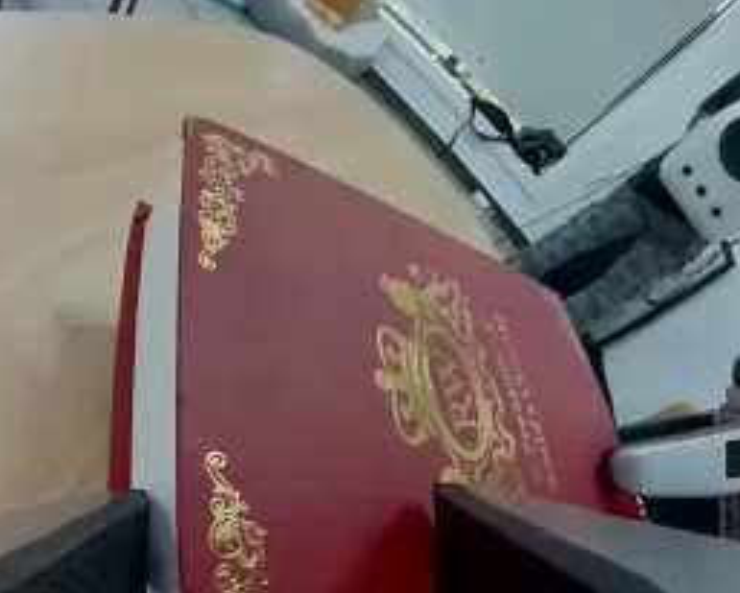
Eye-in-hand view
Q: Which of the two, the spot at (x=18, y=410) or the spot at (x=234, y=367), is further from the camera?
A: the spot at (x=18, y=410)
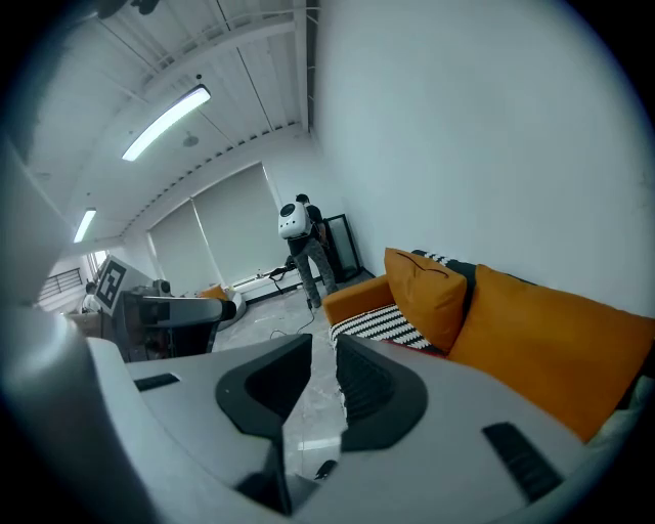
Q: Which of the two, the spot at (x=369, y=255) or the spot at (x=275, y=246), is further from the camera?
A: the spot at (x=275, y=246)
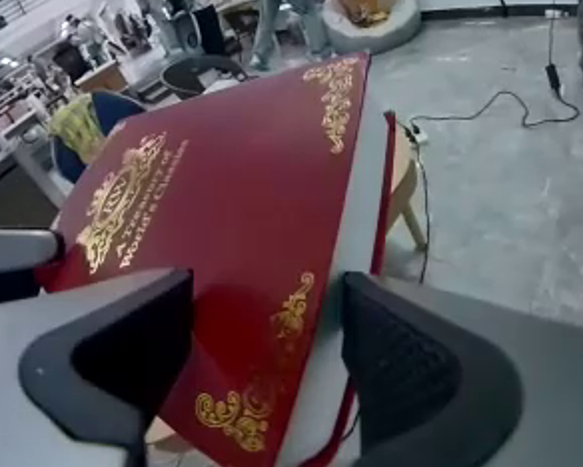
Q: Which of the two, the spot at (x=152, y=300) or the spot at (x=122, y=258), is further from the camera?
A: the spot at (x=122, y=258)
